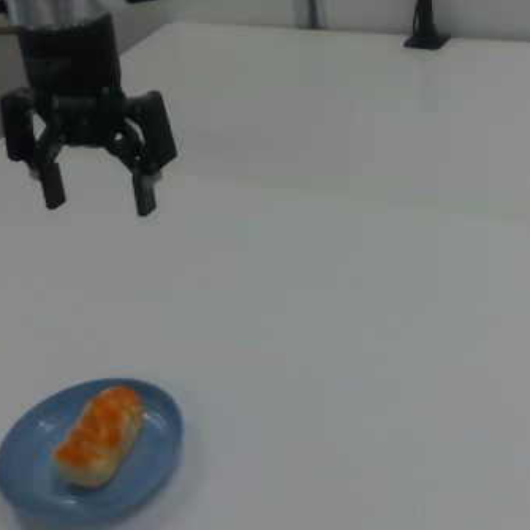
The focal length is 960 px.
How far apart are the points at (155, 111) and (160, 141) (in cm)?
2.9
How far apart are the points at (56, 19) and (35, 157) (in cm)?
14.4
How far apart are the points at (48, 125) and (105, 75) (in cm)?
7.3
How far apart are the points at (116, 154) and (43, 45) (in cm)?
10.4
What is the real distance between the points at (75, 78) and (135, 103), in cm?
5.0
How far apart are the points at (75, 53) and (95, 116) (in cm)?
5.9
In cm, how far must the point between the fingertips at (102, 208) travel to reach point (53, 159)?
6.1
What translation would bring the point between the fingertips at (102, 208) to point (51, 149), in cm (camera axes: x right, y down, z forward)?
-3.8, -4.9, -2.3
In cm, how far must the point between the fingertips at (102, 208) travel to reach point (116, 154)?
7.0
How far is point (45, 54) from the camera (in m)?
0.744
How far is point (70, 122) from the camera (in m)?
0.795
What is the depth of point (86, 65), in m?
0.750
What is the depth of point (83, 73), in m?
0.751
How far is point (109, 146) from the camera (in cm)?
78.3
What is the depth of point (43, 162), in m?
0.823
